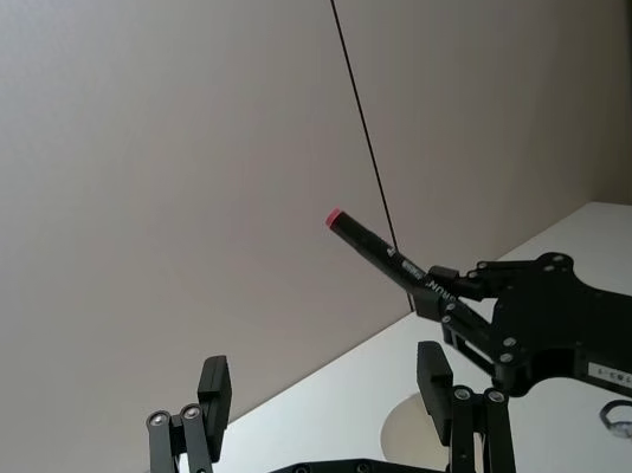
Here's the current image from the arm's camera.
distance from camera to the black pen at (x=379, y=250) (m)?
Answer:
Looks like 0.30 m.
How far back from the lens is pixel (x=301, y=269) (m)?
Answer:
Roughly 0.59 m from the viewpoint.
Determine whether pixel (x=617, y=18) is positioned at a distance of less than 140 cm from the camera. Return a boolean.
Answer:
True
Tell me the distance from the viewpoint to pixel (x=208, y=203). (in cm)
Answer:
Approximately 51 cm.
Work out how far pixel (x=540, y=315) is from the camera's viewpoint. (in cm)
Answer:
25 cm, roughly.
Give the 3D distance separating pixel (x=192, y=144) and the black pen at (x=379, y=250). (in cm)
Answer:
It comes to 28 cm.
